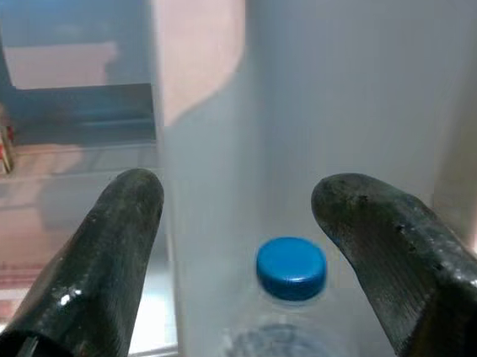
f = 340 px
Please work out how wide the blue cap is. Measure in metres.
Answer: ~0.026 meters
